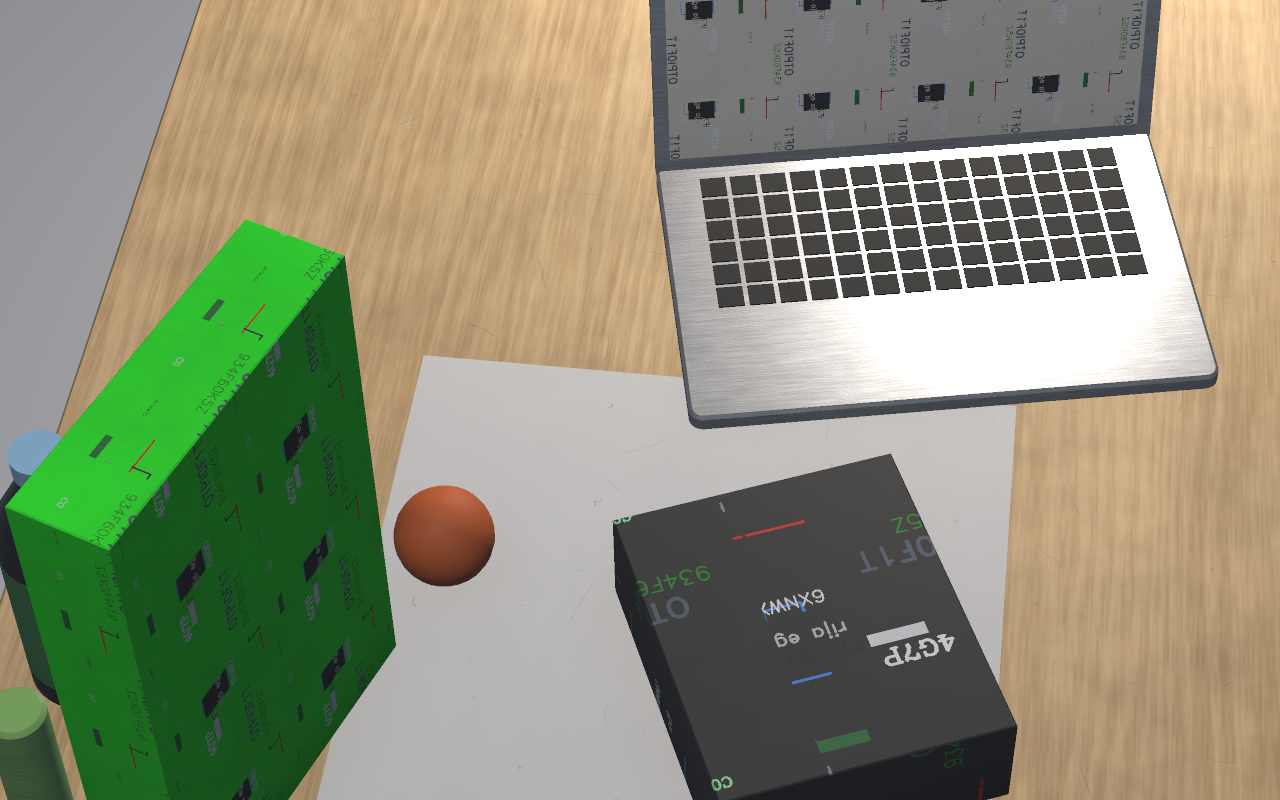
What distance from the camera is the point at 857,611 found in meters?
1.584

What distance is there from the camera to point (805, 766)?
1519 millimetres

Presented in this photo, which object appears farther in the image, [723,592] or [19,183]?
[19,183]

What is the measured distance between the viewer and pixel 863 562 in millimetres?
1606

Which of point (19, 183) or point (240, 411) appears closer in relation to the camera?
point (240, 411)

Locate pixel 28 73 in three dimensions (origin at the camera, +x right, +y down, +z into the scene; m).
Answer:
(-0.649, -0.347, 3.161)

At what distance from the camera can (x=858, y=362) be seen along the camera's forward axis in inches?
69.73

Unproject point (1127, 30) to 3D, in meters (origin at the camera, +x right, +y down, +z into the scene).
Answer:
(0.302, -0.229, 1.846)

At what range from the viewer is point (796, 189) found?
1867 millimetres

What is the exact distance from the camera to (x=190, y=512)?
4.471ft

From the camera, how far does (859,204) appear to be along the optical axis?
1857mm

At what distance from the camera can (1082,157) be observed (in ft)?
6.173

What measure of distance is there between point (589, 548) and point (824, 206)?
0.298m

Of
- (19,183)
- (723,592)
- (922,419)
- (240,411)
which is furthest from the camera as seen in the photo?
(19,183)

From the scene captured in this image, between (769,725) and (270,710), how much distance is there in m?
0.256

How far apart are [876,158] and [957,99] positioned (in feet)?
0.209

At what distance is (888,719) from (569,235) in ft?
1.494
